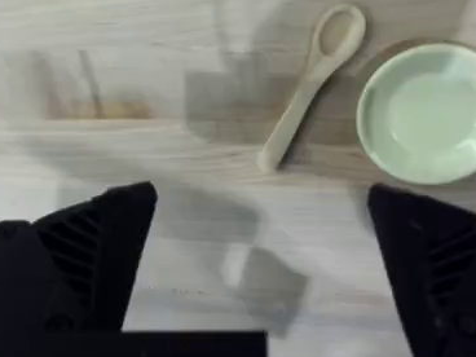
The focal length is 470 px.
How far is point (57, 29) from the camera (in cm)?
29.6
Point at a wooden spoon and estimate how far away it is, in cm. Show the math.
Pixel: (311, 83)
Opposite edges: (259, 166), (356, 5)
Size in the image = √((356 − 259)² + (166 − 5)²) = 188 px
Physical size ≈ 11.1 cm
Depth = focal length × physical size / size in the image = 470 × 11.1 / 188 = 27.8 cm
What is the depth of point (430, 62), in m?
0.252
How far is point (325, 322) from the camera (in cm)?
34.9
